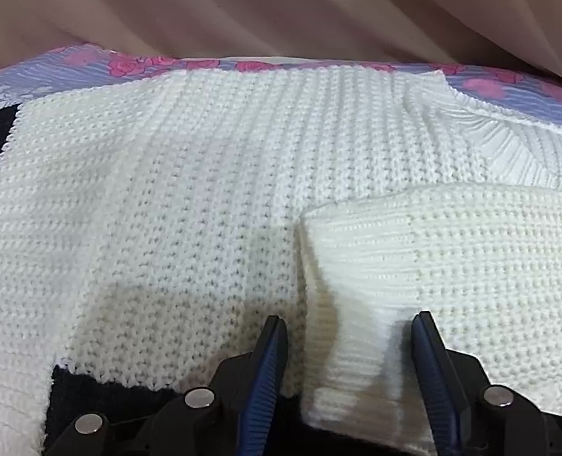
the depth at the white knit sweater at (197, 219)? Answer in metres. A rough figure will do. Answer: 0.14
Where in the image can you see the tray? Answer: No tray in view
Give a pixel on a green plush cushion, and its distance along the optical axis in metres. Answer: Not in the image
